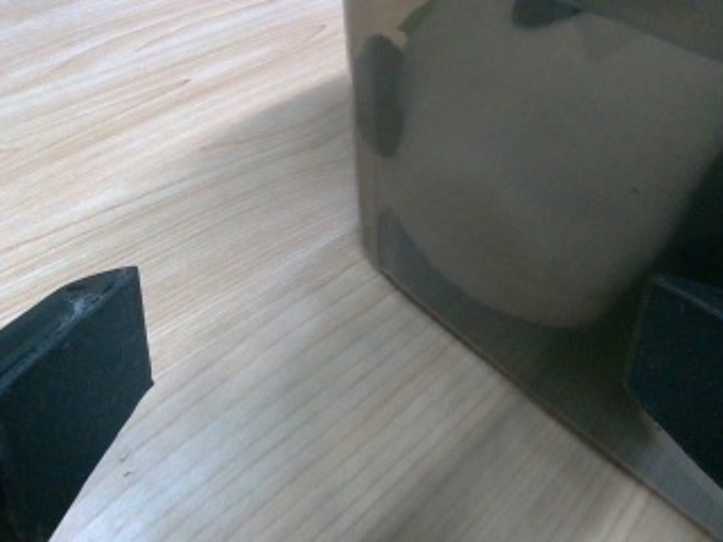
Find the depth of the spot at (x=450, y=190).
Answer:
In this image, the depth of the spot at (x=450, y=190) is roughly 13.8 centimeters.
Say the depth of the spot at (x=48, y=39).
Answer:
The depth of the spot at (x=48, y=39) is 28.7 centimeters.
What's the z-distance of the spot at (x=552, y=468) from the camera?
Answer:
The spot at (x=552, y=468) lies at roughly 14.9 centimeters from the camera.
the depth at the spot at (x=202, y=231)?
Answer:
The camera sees the spot at (x=202, y=231) at a depth of 19.9 centimeters.
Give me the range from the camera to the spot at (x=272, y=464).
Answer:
The camera sees the spot at (x=272, y=464) at a depth of 14.5 centimeters.
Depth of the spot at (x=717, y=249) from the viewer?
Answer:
From the viewpoint of this photo, the spot at (x=717, y=249) is 8.4 centimeters away.
